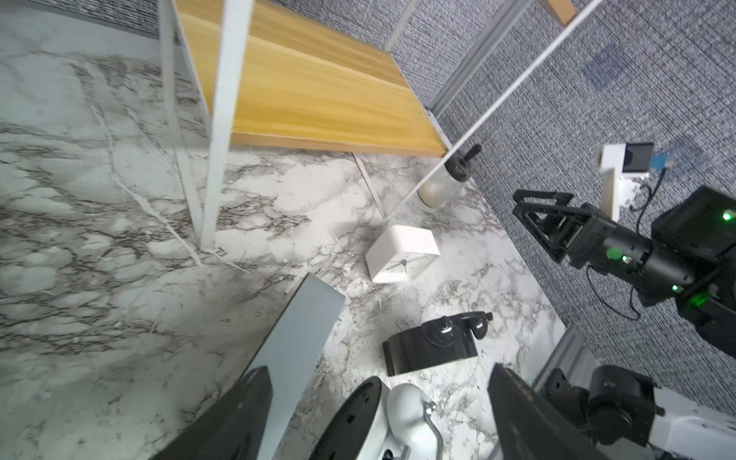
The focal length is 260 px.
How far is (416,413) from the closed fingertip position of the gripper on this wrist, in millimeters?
121

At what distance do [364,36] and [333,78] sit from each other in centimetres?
42.1

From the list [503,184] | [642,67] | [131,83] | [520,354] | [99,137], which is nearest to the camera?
[99,137]

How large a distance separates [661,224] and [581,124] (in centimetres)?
42.4

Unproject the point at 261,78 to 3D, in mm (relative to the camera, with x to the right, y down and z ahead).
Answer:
(-93, -117, 206)

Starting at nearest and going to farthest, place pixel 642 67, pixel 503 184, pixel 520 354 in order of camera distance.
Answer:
pixel 520 354
pixel 642 67
pixel 503 184

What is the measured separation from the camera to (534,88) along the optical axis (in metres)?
0.675

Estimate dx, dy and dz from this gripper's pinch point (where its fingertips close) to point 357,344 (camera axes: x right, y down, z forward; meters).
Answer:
(-0.024, 0.081, 0.231)

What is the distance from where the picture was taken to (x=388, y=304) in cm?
38.3

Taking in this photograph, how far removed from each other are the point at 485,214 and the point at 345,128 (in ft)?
1.815

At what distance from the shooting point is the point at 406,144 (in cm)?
30.1

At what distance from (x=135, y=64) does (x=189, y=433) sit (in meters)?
0.456

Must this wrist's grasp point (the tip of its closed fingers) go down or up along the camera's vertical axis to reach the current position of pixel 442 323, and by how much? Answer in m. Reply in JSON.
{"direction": "down", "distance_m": 0.036}

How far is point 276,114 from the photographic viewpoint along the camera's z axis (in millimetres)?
204

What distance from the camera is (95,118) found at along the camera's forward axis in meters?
0.277

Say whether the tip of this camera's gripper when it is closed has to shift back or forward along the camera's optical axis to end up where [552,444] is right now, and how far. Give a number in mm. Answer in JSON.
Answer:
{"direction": "back", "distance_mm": 34}

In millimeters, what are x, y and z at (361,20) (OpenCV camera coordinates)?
(-32, -432, 555)

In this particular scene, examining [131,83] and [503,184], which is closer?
[131,83]

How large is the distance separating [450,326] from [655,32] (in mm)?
721

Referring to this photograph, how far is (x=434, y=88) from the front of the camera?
0.812m

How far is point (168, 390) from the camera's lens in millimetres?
215

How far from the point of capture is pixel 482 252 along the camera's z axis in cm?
59.8

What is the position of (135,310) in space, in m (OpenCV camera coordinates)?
(-0.212, 0.063, 0.225)

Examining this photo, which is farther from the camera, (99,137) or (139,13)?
(139,13)

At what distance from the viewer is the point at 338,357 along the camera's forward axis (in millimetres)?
306

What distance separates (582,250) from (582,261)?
2.4cm

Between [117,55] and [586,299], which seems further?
[586,299]
